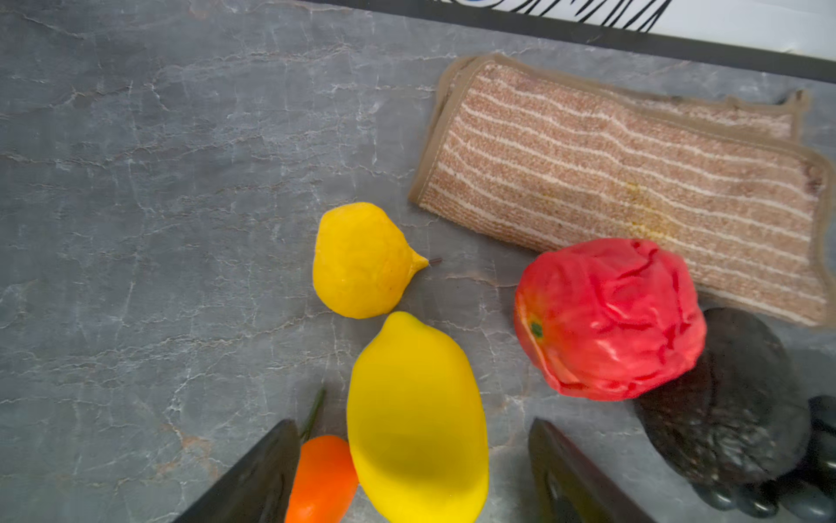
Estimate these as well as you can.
Suppose the camera sits at the origin with axes x right, y up, z backward. Where, in centimetres, is the yellow lemon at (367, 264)? (-2.2, 0.1, -13.1)
the fingertips are the origin. camera axes are x right, y up, z backward. where is the dark avocado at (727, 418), in centimetres? (12.9, -0.7, -2.5)
